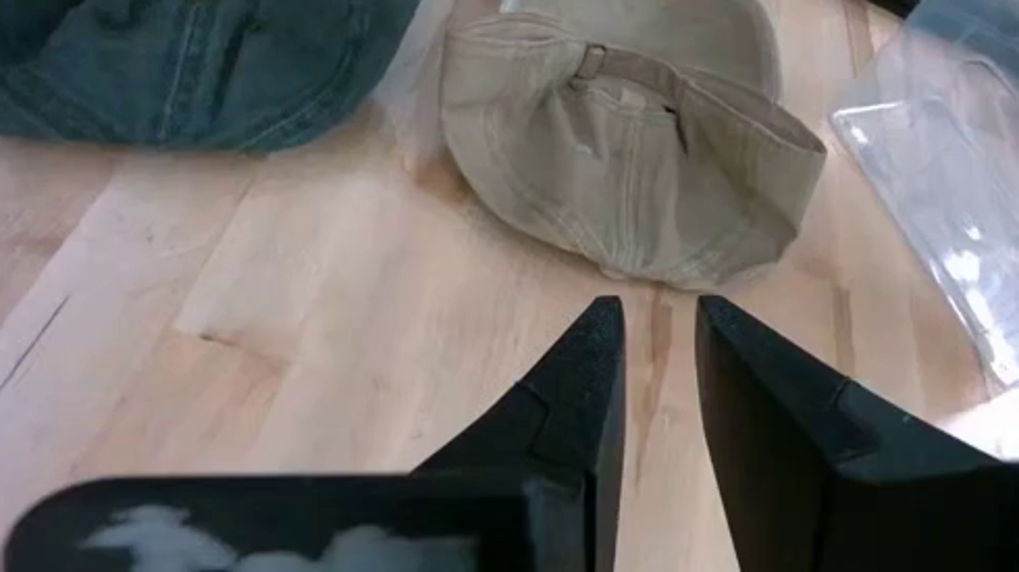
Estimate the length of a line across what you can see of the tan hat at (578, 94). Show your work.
Actual size ≈ 18.4 cm
Endpoints: (445, 42), (812, 188)
Apparent size = sqrt((812 - 445)^2 + (188 - 42)^2) = 395 px
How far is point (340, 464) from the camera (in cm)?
24.3
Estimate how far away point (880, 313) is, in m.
0.39
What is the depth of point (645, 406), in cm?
30.2
